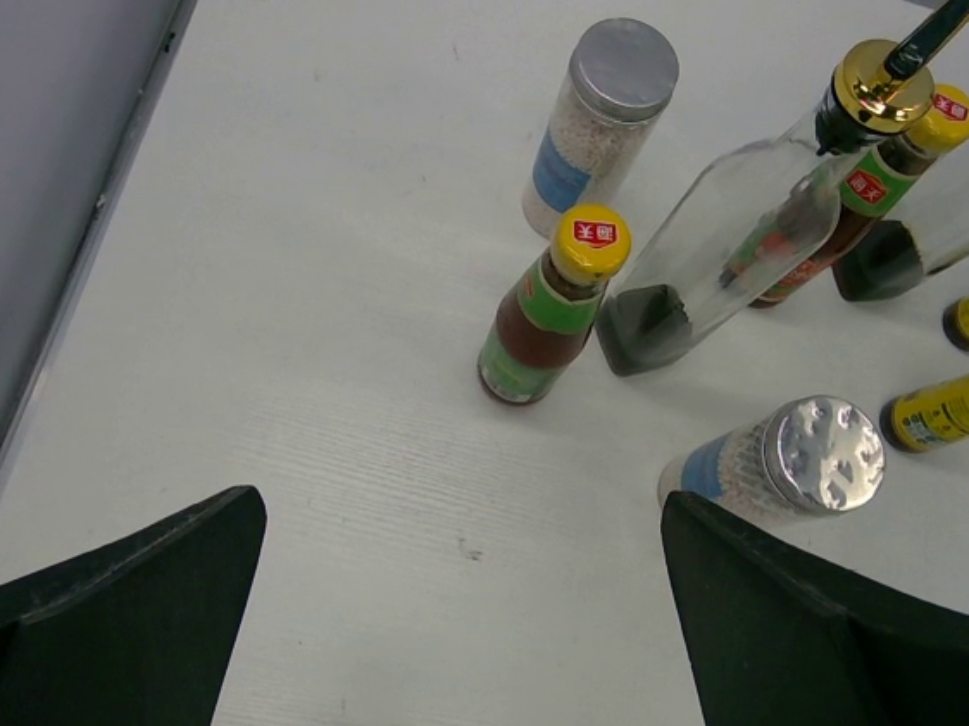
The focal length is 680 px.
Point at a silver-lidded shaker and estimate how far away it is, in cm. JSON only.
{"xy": [811, 461], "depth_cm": 31.0}
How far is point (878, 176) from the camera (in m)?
0.354
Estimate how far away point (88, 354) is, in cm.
42.3
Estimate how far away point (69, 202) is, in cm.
46.2
